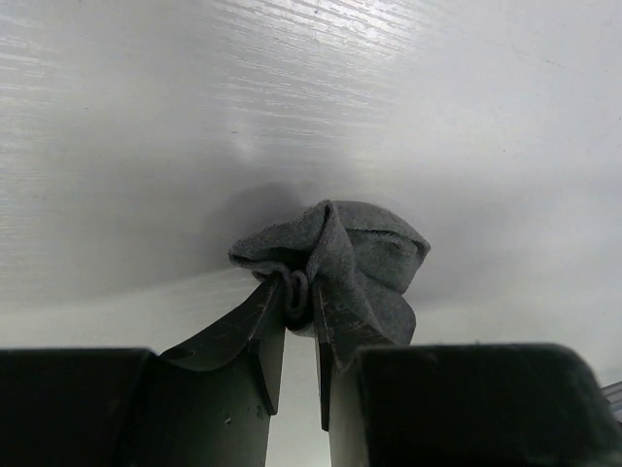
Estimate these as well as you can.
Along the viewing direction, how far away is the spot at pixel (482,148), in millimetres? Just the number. 179
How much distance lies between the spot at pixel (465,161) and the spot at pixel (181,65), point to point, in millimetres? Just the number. 130
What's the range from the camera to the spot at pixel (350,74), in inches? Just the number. 5.3
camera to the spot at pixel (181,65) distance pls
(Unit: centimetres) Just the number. 11.2
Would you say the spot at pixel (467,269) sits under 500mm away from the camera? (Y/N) Y
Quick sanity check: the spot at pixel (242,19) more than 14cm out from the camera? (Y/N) N
